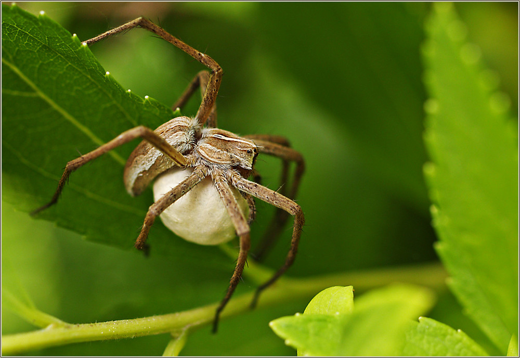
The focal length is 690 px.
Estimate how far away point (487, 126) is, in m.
0.073
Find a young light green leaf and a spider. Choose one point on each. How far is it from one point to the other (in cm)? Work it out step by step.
Young light green leaf: pixel (332, 301), depth ≈ 5.9 cm
Spider: pixel (203, 173), depth ≈ 7.6 cm
Gap across the image ≈ 1.7 cm
Depth gap = 7.6 − 5.9 = 1.7 cm
Total distance = √(gap across the image² + depth gap²) = √(1.7² + 1.7²) = 2.4 cm
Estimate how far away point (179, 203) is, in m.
0.072
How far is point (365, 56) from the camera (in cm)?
9.7
